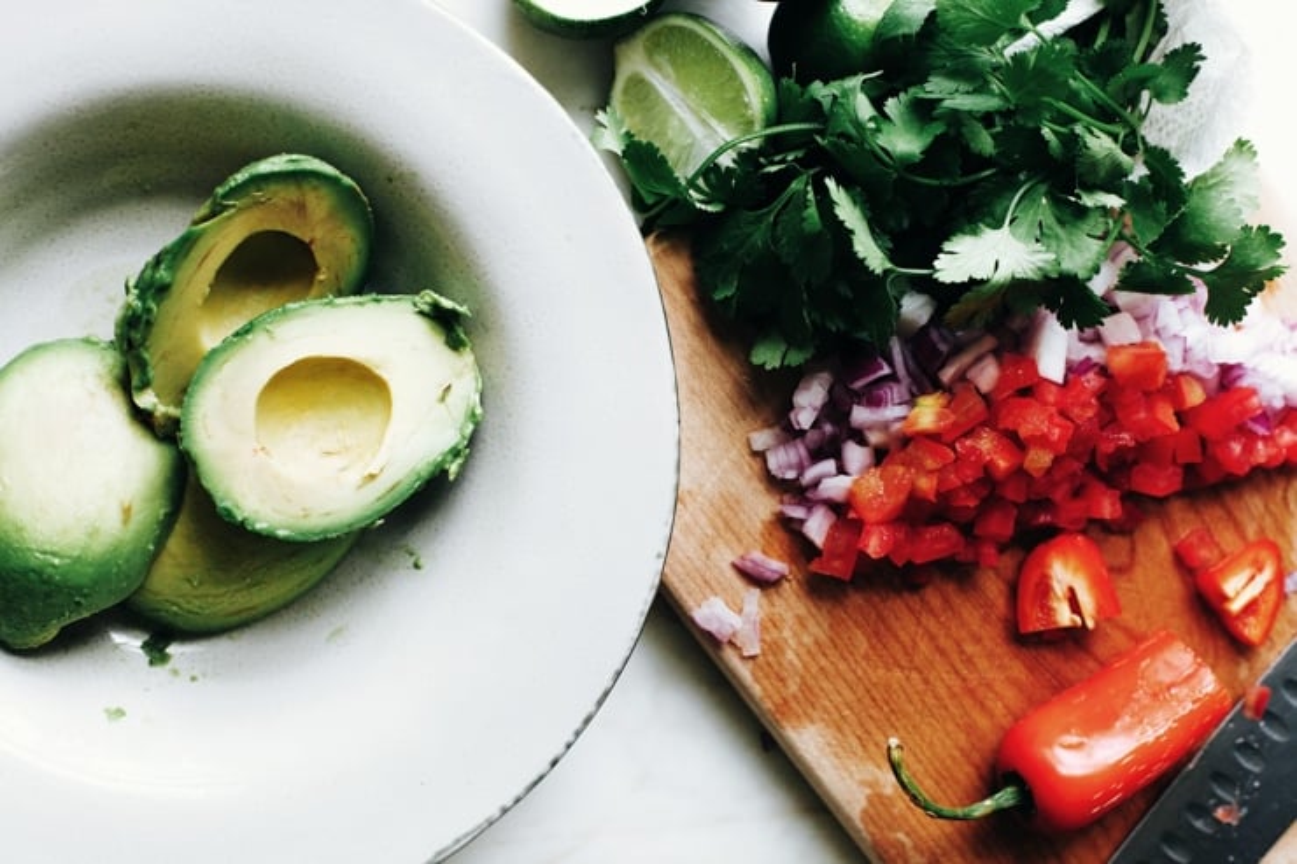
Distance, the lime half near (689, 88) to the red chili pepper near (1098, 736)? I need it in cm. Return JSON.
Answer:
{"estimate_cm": 24.4}
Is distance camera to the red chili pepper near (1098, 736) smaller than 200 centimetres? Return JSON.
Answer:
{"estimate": true}
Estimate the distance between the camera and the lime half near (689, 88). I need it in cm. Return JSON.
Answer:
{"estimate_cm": 67.6}
